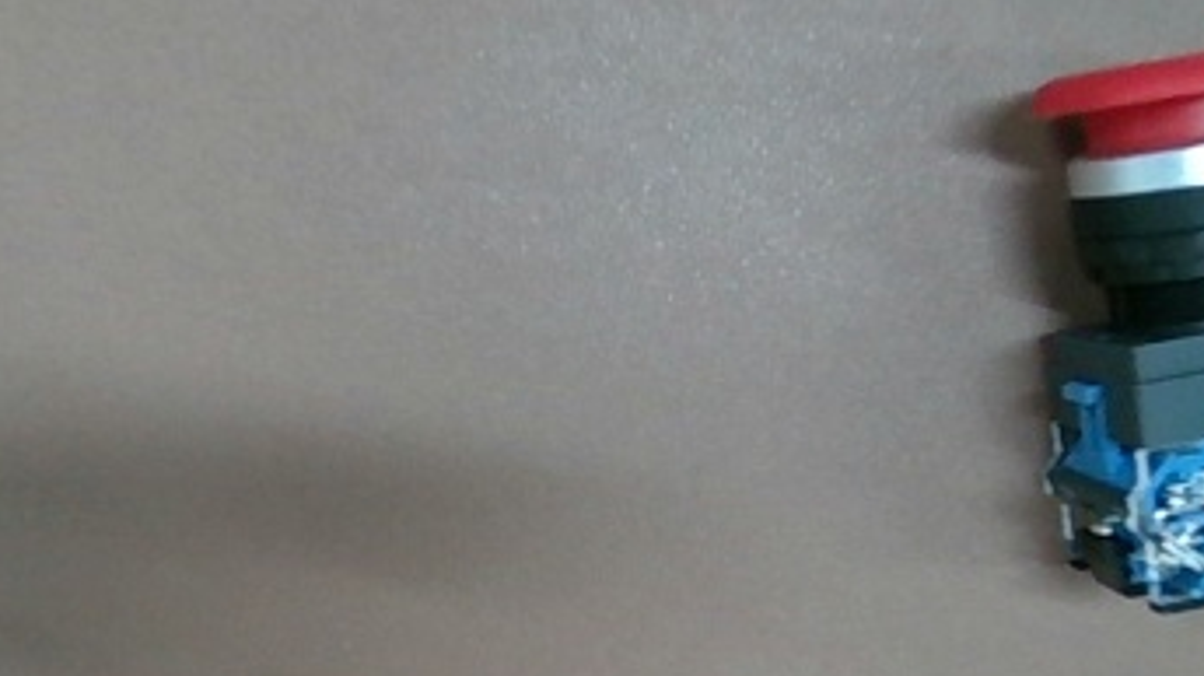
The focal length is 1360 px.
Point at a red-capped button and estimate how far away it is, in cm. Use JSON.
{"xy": [1184, 99], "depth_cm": 18.1}
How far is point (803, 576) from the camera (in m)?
0.22
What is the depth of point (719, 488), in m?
0.22
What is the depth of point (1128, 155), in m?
0.19
